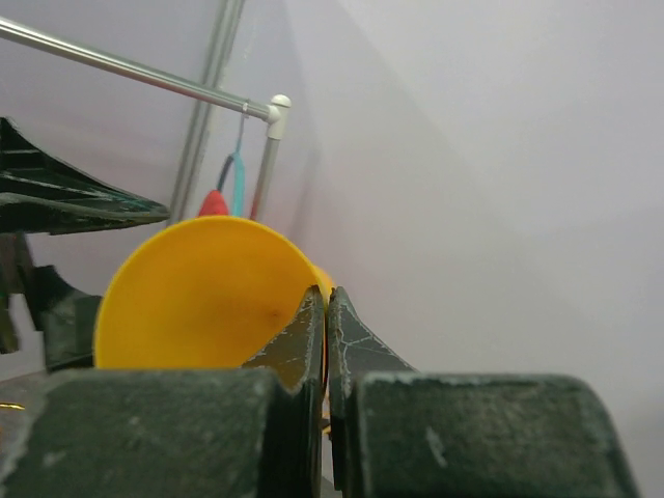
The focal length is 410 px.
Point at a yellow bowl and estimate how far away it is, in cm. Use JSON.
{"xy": [203, 295], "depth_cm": 17.2}
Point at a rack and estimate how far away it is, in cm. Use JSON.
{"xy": [273, 113], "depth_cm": 59.1}
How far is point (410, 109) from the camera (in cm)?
60.8
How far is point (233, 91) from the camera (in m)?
0.810
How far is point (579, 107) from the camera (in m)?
0.490
